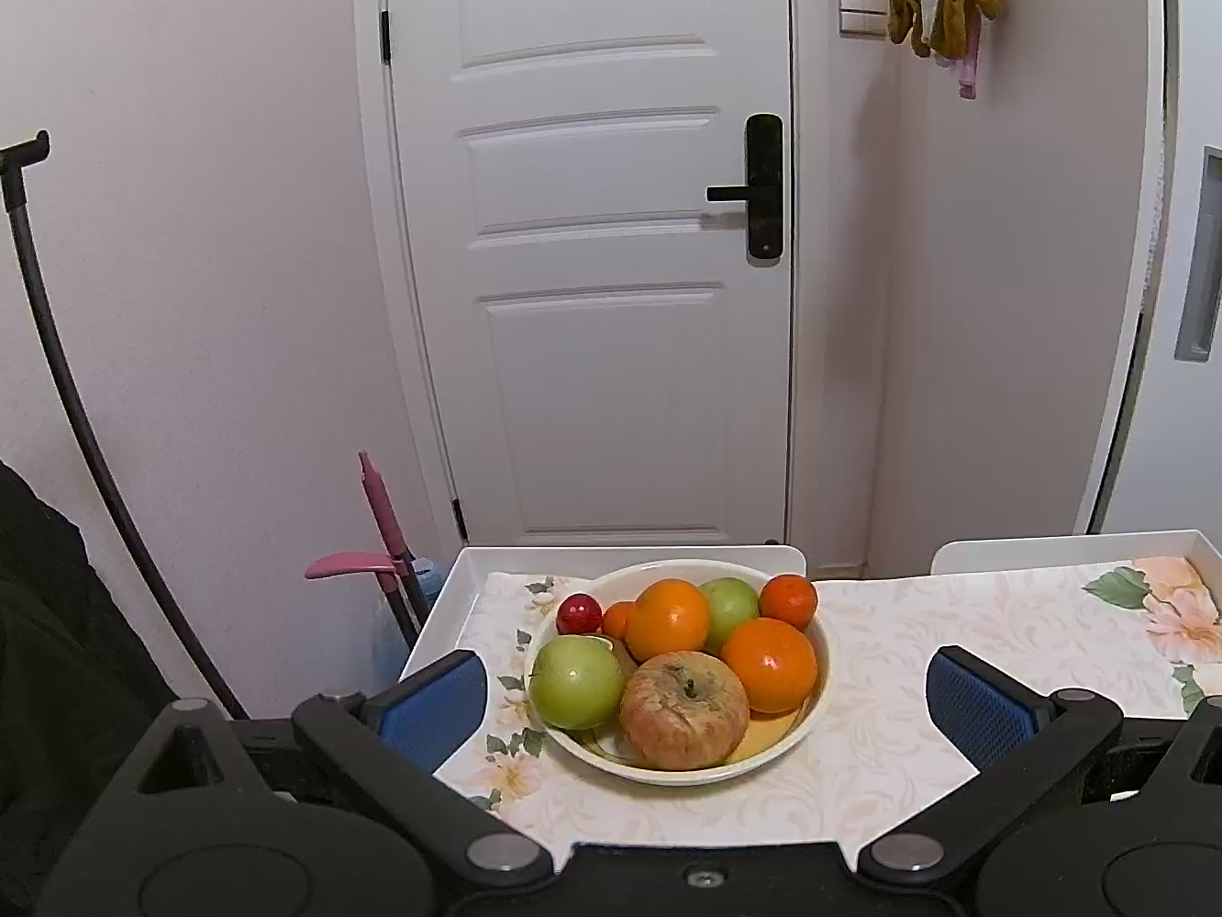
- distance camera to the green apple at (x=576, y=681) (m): 0.360
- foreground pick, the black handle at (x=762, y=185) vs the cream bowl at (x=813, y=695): cream bowl
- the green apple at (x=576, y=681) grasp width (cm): 5.3
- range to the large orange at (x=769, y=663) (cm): 39.5
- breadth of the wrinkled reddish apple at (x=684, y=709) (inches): 2.8
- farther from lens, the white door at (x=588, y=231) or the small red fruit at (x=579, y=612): white door
